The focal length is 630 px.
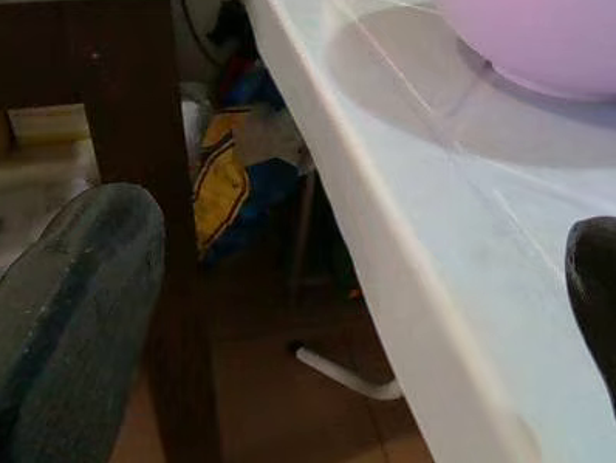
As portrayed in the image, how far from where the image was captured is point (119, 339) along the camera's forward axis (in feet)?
0.27

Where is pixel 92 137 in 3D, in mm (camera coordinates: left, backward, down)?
(143, -414, -63)

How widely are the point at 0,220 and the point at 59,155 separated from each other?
0.426 feet

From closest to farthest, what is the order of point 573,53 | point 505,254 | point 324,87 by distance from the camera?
point 505,254 < point 573,53 < point 324,87

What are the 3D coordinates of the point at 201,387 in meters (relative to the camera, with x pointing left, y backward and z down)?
(0.106, -0.641, 0.155)

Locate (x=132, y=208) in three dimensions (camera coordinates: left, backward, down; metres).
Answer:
(0.025, -0.091, -0.003)

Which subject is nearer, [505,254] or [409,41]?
[505,254]

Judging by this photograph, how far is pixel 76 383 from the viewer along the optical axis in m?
0.07

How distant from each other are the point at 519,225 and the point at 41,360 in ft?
0.46

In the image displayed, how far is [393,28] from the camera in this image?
28.0 cm

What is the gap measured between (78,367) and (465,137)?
0.545ft

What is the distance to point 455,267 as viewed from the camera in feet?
0.52

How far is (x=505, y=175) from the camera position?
0.626ft

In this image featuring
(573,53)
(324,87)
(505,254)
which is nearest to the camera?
(505,254)

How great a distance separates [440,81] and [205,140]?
0.61m

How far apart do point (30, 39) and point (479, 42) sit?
0.837ft

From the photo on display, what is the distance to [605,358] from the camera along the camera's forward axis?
88 millimetres

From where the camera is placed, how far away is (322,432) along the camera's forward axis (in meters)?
0.94

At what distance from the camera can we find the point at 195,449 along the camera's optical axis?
0.72 meters

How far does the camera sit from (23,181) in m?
0.91

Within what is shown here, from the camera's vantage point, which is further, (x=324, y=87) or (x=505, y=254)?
(x=324, y=87)

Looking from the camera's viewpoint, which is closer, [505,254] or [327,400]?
[505,254]

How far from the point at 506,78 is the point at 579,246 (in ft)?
0.53
